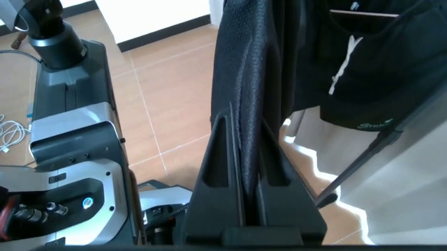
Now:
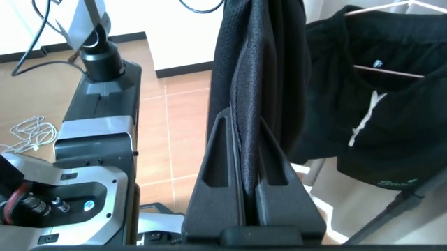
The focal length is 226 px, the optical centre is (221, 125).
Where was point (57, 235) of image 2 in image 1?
[63, 239]
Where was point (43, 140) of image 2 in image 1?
[11, 140]
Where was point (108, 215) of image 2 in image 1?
[111, 209]
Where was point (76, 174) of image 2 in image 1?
[65, 174]
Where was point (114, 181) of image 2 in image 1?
[107, 173]
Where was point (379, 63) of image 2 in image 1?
[356, 5]
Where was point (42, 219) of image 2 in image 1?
[42, 227]
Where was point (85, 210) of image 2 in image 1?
[85, 208]
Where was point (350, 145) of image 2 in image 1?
[330, 93]
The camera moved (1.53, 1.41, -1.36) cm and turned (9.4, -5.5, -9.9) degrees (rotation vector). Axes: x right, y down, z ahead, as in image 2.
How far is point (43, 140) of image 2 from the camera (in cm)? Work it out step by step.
In image 1: (11, 140)
Lens distortion: small
Without the rotation = (11, 140) rotated by (-9.4, 5.5, 9.9) degrees = (44, 143)
Disparity in y = 143 - 140 = 3 px, too small to triangulate
Depth by eye ~ 154.6 cm
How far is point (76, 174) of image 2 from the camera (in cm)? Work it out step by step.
In image 1: (65, 174)
Lens distortion: small
Without the rotation = (65, 174) rotated by (-9.4, 5.5, 9.9) degrees = (81, 184)
Disparity in y = 184 - 174 = 10 px
Pixels from centre = 184 - 125 = 59 px
Depth = (focal length * move down - pixels from centre * move ahead) / disparity = (226 * 1.41 - 59 * (-1.36)) / 10 = (318.66 - (-80.24)) / 10 = 398.9 / 10 = 39.9 cm
